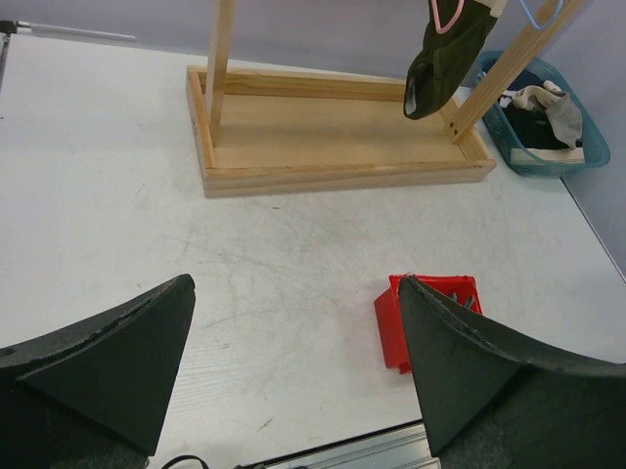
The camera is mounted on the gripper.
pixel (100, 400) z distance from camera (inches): 3.3
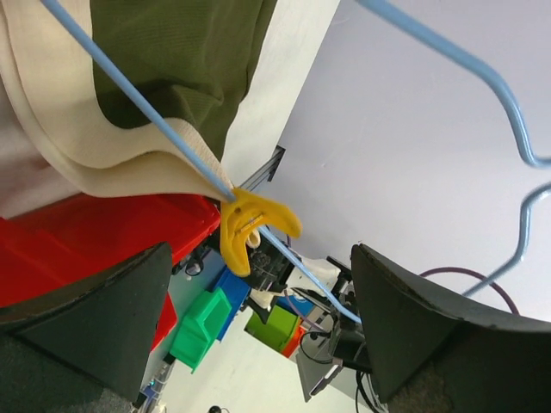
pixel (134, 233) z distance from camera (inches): 7.7
